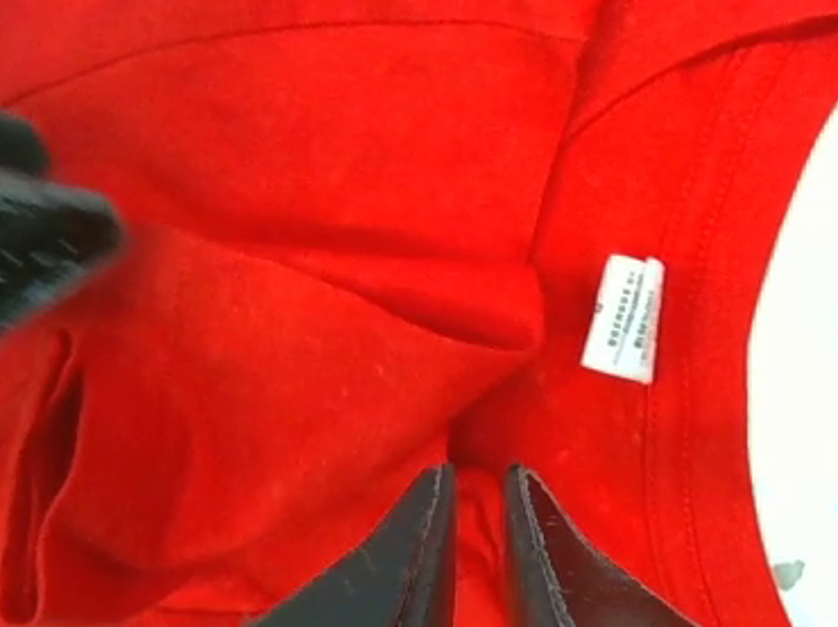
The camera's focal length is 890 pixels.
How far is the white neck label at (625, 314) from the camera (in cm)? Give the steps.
Physical size ≈ 2.6 cm
Endpoints: (616, 377), (634, 256)
Size in the image = sqrt((634 - 616)^2 + (377 - 256)^2) = 122 px
Depth = focal length * physical size / size in the image = 890 * 2.6 / 122 = 19.0 cm
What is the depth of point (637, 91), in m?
0.201
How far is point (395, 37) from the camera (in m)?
0.201
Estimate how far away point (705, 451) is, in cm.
21.3
